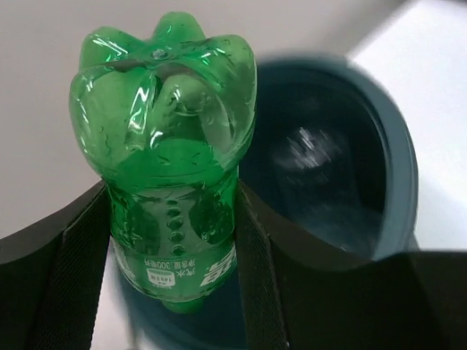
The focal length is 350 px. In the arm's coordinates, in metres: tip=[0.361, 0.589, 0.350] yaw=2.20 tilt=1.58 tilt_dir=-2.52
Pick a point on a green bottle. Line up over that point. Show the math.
Green bottle: pixel (162, 104)
Spot straight below the gripper: (381, 332)
Gap right in the picture ≈ 0.034 m (as if seen from straight overhead; perspective puts the point's pixel left of the landing spot)
Gap up in the picture ≈ -0.010 m (as if seen from straight overhead; perspective puts the point's pixel above the landing spot)
Picture right, in the arm's axes = (cos(yaw), sin(yaw)) = (cos(2.20), sin(2.20)) = (-0.589, 0.808)
Picture up, in the arm's axes = (-sin(yaw), cos(yaw)) = (-0.808, -0.589)
Move = gap right × picture right + gap up × picture up = 0.034 × (-0.589, 0.808) + (-0.010) × (-0.808, -0.589) = (-0.012, 0.033) m
Target = tip + move = (0.361, 0.589) + (-0.012, 0.033) = (0.349, 0.622) m
Length of the move = √((-0.012)² + 0.033²) = 0.035 m
Already lined up (within 0.02 m)? 0.035 ≥ 0.02, so no
